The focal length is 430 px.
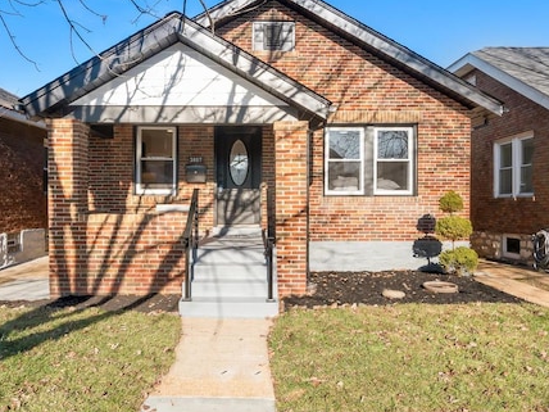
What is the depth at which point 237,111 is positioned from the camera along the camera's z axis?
7319mm

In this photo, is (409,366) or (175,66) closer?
(409,366)

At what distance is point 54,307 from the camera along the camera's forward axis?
6.60 metres

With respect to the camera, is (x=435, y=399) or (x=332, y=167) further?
(x=332, y=167)

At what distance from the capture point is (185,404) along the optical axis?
3.81 m

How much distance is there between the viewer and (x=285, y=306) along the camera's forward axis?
6.79 metres

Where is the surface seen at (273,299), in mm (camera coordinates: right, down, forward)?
(-13, 1400, 6516)

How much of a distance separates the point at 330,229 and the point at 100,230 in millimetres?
4811

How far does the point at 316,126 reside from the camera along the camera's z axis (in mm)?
8699

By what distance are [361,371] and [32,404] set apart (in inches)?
118

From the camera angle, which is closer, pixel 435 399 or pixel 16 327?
pixel 435 399

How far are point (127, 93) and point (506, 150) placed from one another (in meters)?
10.2

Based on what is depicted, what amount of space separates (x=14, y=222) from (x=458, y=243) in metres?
11.0

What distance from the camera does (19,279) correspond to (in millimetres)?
9236

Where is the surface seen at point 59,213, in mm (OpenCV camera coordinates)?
(-3588, 125, 7135)

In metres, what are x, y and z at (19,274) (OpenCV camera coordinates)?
(-5.89, 1.57, 9.90)

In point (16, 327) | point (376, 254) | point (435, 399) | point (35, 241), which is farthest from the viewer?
point (35, 241)

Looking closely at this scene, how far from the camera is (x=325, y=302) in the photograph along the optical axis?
275 inches

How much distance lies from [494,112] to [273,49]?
5053mm

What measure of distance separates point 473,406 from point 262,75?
539 cm

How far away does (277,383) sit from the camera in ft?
13.8

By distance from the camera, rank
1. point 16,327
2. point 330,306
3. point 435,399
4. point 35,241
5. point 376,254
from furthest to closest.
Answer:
point 35,241 → point 376,254 → point 330,306 → point 16,327 → point 435,399

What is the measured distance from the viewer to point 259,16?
32.7 feet
